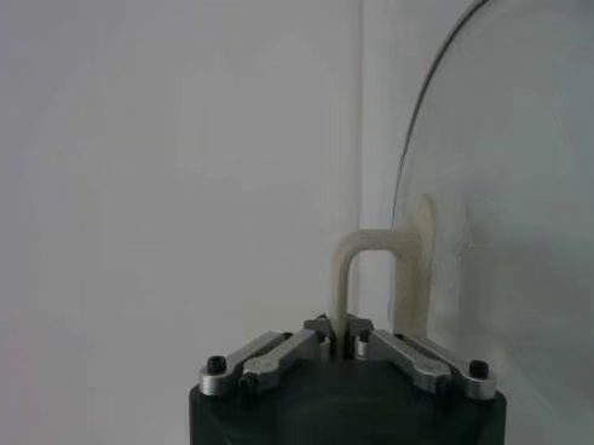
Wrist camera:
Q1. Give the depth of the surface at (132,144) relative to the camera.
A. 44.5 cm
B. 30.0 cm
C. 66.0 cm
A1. A. 44.5 cm

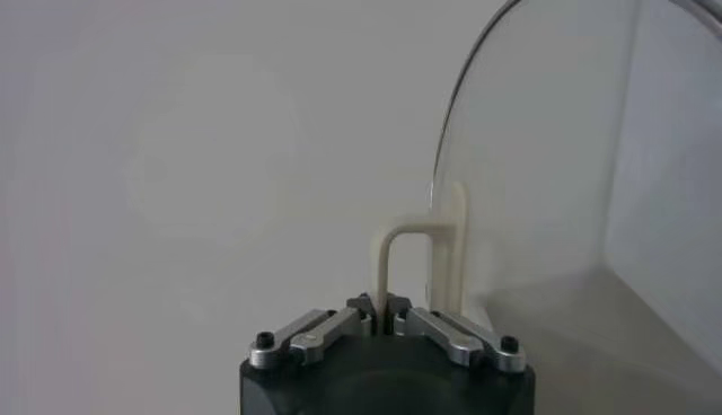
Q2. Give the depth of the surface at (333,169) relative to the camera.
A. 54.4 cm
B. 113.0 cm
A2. A. 54.4 cm

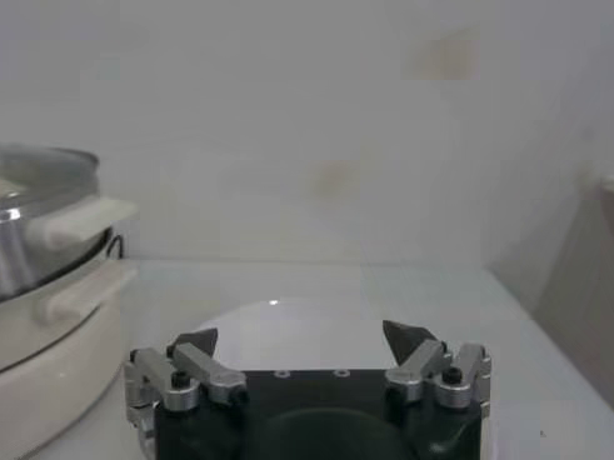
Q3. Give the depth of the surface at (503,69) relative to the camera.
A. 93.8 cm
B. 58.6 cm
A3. B. 58.6 cm

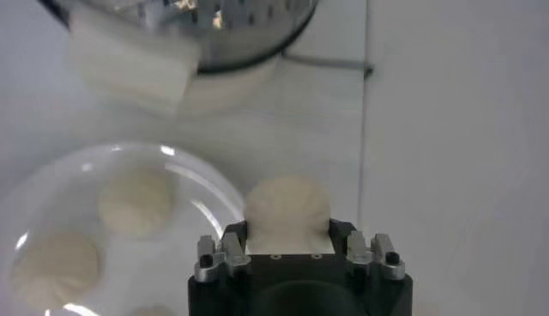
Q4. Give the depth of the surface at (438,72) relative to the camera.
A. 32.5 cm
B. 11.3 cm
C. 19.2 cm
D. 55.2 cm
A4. D. 55.2 cm

